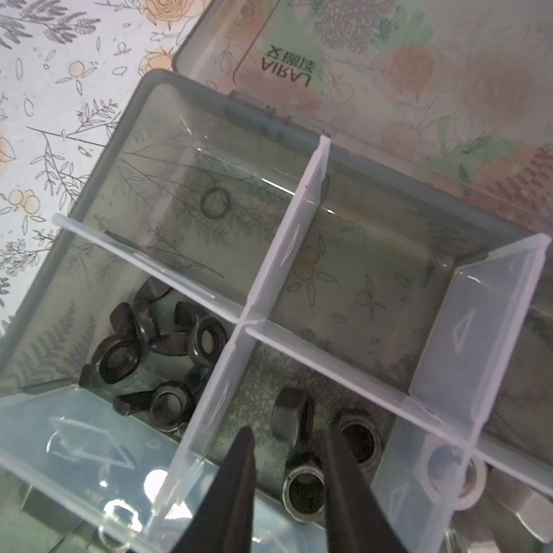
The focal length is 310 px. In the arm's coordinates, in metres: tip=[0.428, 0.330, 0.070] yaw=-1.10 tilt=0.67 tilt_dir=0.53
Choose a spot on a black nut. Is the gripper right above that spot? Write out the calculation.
Black nut: pixel (353, 421)
Where the gripper would land: (291, 408)
Offset right in the picture ≈ 0.026 m
Offset up in the picture ≈ -0.003 m
Picture right, in the arm's axes = (cos(yaw), sin(yaw)) = (cos(-1.10), sin(-1.10)) = (0.454, -0.891)
Picture up, in the arm's axes = (-sin(yaw), cos(yaw)) = (0.891, 0.454)
Move = offset right × picture right + offset up × picture up = 0.026 × (0.454, -0.891) + (-0.003) × (0.891, 0.454) = (0.009, -0.025) m
New position = tip + move = (0.428, 0.330) + (0.009, -0.025) = (0.437, 0.305) m
Length of the move = √(0.009² + (-0.025)²) = 0.027 m
Lined up (within 0.02 m)? 0.027 ≥ 0.02, so no
